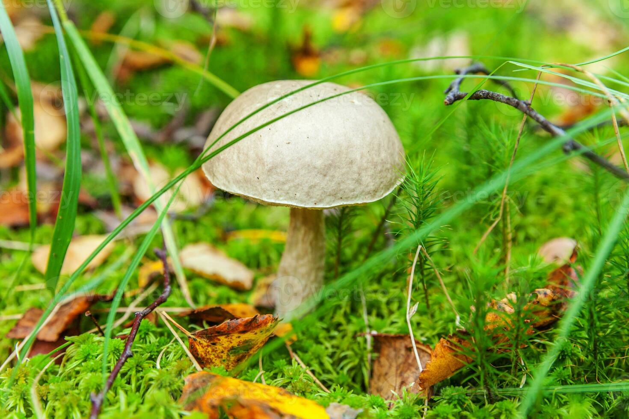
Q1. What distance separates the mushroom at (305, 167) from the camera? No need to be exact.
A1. Maybe 7 inches.

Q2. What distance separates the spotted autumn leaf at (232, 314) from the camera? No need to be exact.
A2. Maybe 8 inches.

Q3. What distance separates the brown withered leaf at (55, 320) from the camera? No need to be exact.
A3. Maybe 8 inches.

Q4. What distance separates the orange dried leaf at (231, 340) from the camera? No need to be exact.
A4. Maybe 7 inches.

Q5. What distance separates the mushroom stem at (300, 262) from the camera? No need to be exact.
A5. Maybe 9 inches.

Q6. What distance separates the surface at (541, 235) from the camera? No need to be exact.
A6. Maybe 11 inches.

